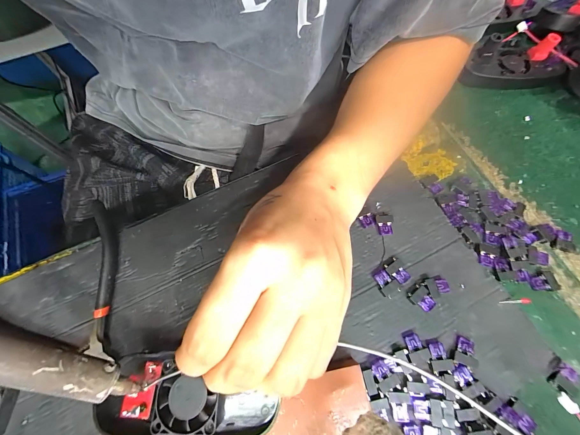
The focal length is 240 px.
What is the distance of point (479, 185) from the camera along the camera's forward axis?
9.63 inches

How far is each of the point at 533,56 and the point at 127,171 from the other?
19.97 inches

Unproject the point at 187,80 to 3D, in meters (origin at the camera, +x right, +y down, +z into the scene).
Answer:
(-0.115, -0.152, 0.271)

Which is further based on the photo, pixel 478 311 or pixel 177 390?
pixel 478 311

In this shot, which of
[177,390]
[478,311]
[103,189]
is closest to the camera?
[177,390]

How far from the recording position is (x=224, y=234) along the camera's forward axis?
229mm

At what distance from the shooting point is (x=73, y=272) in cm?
21.6

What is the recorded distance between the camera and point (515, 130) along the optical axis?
271 millimetres

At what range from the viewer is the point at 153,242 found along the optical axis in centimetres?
22.6

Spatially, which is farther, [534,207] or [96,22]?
[96,22]

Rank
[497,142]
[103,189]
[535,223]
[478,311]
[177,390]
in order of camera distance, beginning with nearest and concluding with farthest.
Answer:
1. [177,390]
2. [478,311]
3. [535,223]
4. [497,142]
5. [103,189]

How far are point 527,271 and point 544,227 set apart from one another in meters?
0.05

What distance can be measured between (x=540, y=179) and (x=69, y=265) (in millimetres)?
460

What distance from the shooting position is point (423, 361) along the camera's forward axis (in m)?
0.19

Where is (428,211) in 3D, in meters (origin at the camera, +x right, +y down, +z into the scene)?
(0.131, -0.006, 0.231)

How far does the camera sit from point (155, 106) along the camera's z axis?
30.6 cm

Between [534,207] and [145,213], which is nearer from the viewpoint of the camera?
[534,207]

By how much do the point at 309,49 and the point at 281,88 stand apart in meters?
0.08

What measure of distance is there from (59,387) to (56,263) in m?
0.14

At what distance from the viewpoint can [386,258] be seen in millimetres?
217

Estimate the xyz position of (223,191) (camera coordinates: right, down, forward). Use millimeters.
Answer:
(-67, -25, 242)

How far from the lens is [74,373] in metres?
0.13

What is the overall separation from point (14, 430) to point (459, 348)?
0.34 meters
